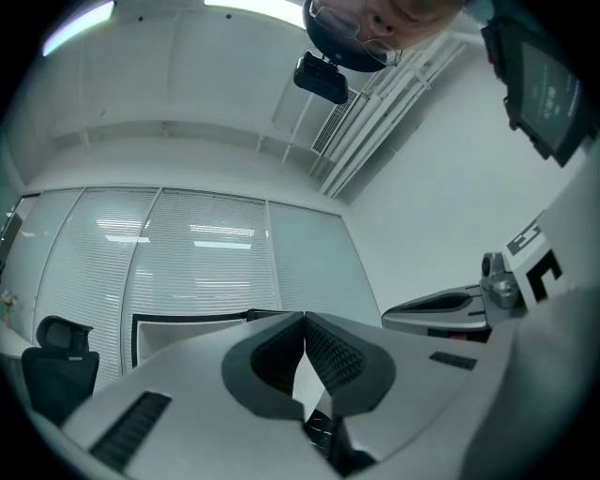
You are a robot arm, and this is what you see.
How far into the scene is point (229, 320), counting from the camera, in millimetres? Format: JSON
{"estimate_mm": 422}
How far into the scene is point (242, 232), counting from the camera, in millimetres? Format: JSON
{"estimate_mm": 1202}
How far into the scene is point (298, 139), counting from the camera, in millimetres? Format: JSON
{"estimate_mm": 1938}
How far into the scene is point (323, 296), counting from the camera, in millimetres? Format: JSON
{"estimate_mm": 1189}
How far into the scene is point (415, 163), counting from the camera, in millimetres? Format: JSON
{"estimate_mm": 1323}
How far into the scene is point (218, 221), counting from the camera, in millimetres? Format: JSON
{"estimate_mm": 1155}
